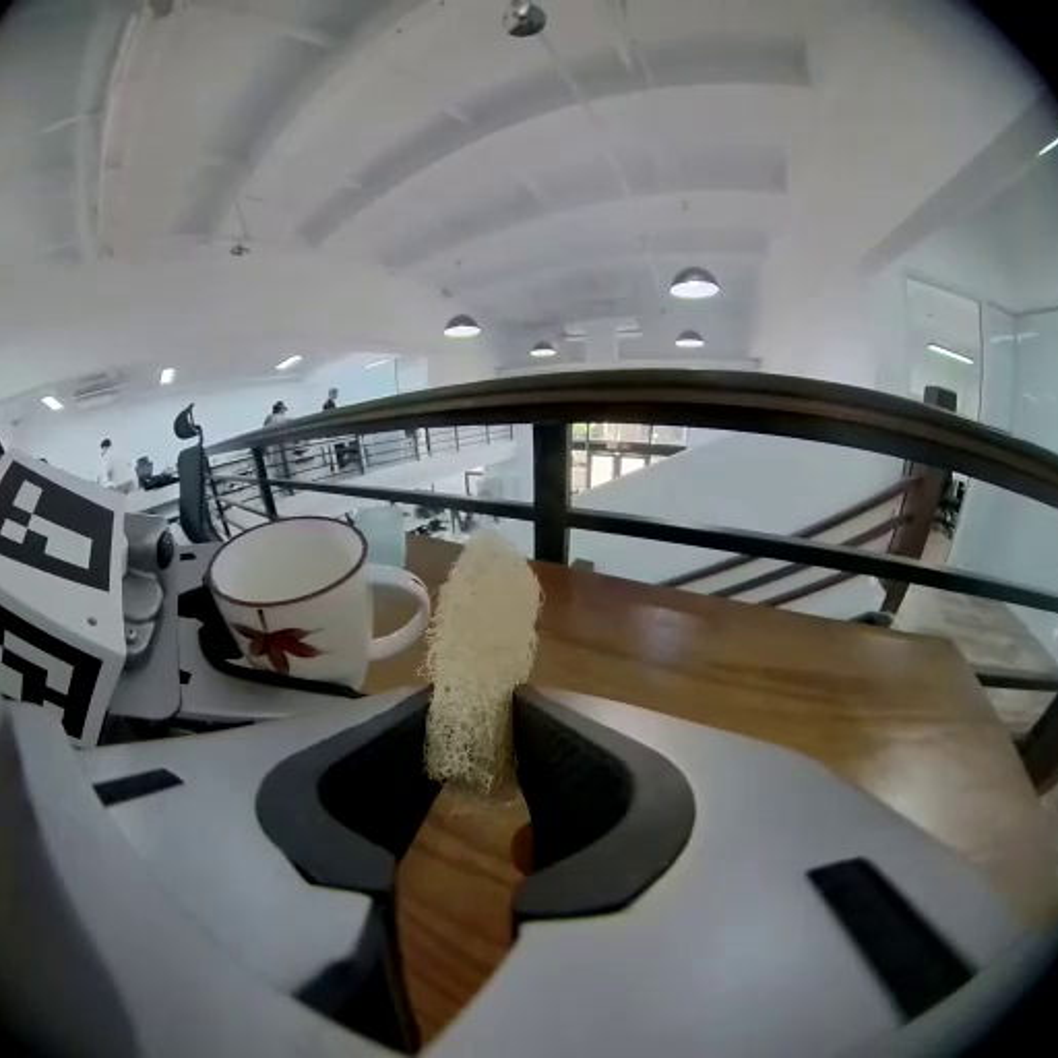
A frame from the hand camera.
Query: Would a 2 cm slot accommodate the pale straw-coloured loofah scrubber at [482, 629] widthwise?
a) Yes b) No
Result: b
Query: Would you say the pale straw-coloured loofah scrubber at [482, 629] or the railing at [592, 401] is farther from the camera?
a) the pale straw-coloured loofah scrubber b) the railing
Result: b
